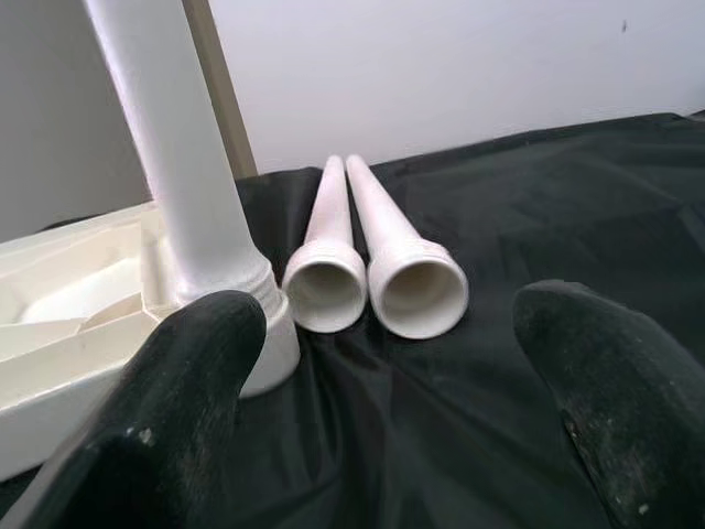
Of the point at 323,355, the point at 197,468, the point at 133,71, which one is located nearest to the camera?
the point at 197,468

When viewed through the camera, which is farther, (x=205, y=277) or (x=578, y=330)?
(x=205, y=277)

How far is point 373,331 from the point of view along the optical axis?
25.1 centimetres

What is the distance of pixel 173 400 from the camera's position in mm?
61

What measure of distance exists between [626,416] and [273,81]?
507mm

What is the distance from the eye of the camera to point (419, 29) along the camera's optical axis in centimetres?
46.7

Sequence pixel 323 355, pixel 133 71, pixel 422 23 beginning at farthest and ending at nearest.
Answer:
pixel 422 23 > pixel 323 355 > pixel 133 71

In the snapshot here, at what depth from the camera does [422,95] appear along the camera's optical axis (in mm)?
492

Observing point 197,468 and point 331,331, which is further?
point 331,331

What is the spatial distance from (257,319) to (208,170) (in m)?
0.108

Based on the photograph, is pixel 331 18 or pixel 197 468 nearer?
pixel 197 468

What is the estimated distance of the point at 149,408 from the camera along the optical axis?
0.058 m

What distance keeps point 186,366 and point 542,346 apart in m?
0.068

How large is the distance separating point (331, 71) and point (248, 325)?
17.90 inches

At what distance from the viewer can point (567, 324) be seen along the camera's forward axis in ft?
0.267

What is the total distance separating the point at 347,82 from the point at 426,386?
386mm

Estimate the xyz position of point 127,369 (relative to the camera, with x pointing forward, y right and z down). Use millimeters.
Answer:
(67, -34, 17)

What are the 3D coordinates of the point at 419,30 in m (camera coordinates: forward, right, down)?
(0.467, 0.069, -0.240)

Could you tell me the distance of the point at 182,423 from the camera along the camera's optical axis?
62 mm

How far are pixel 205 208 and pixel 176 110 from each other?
0.041 meters

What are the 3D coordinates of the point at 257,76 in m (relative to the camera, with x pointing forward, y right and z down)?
(0.502, -0.108, -0.206)

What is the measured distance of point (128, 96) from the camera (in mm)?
172

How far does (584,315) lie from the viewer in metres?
0.079
